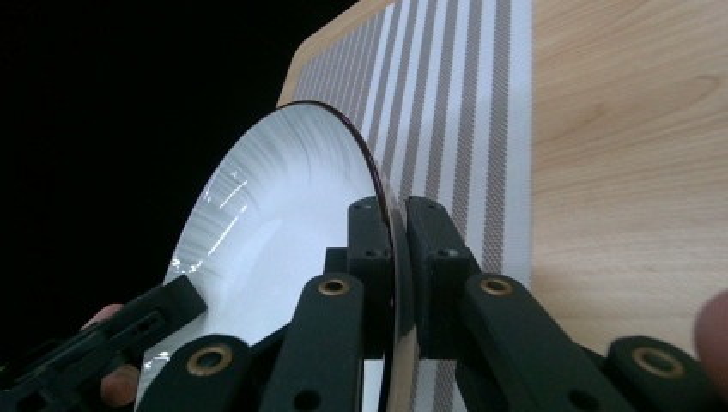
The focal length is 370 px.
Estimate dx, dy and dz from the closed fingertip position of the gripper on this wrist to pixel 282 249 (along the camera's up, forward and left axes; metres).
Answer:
(-0.015, 0.073, 0.049)

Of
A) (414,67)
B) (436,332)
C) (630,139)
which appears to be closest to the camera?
(436,332)

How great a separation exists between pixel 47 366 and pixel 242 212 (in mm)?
104

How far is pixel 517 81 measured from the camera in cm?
23.2

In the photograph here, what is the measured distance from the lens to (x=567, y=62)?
212 millimetres

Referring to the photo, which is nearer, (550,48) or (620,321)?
(620,321)

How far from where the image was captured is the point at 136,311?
0.182 meters

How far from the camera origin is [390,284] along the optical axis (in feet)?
0.254

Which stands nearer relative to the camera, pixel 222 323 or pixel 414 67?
pixel 222 323

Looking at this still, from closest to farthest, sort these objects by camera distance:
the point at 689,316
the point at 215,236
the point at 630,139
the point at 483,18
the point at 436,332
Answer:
the point at 436,332 → the point at 689,316 → the point at 630,139 → the point at 215,236 → the point at 483,18

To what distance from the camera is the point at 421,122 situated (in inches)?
11.06

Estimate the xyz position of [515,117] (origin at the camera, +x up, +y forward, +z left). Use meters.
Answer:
(0.053, 0.222, -0.091)

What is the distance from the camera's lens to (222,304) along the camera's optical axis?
194 mm

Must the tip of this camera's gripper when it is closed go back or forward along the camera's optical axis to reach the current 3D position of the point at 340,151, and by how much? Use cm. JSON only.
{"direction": "forward", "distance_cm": 4.9}

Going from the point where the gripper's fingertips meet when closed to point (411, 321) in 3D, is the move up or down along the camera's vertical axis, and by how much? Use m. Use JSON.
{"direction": "down", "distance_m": 0.020}

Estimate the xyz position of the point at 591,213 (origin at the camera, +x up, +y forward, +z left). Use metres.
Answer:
(-0.004, 0.172, -0.106)

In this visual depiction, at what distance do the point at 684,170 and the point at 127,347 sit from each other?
258mm

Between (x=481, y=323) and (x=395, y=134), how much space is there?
0.247m

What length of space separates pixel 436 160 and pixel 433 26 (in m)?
0.139

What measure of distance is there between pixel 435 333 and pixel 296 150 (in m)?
0.124

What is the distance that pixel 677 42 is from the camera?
17.5 cm

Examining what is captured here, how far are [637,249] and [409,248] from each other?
121 millimetres

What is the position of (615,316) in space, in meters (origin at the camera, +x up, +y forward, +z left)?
(-0.045, 0.151, -0.103)

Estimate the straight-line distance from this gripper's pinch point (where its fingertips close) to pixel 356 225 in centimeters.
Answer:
2.5

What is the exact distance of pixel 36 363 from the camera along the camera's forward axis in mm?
185

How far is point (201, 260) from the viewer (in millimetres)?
207

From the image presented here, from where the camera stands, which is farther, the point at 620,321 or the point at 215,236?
the point at 215,236
